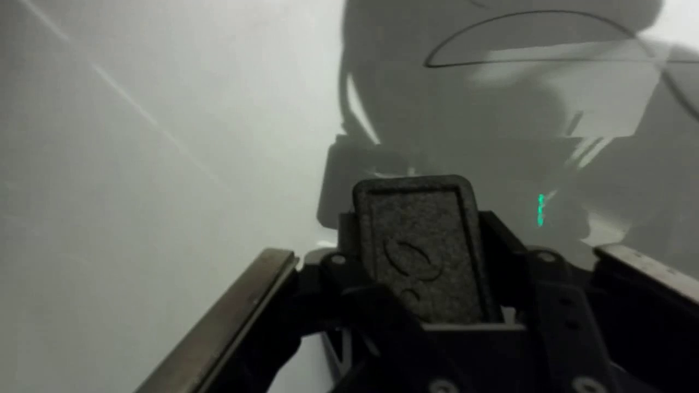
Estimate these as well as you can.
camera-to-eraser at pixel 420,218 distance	163 millimeters.
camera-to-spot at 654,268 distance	118 millimeters.
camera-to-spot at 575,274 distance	123 millimeters.
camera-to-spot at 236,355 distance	85 millimeters.
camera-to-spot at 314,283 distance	119 millimeters.
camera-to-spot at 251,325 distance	93 millimeters.
